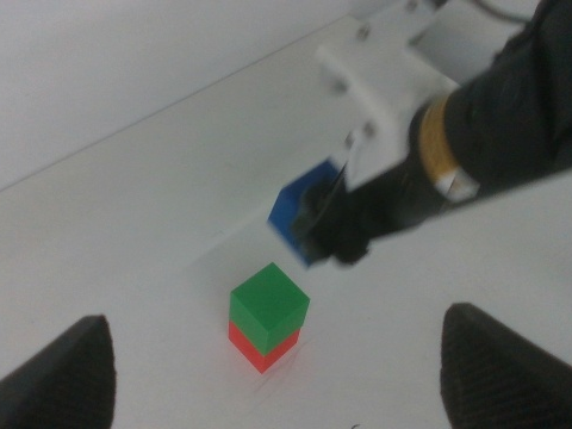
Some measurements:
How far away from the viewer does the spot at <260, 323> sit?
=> Roughly 46.4 cm.
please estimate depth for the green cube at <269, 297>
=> Around 47.7 cm.
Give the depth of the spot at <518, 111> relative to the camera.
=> 22.0 cm from the camera.
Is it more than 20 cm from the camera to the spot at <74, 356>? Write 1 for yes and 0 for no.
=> 0
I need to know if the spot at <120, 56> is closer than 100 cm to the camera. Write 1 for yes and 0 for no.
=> 1
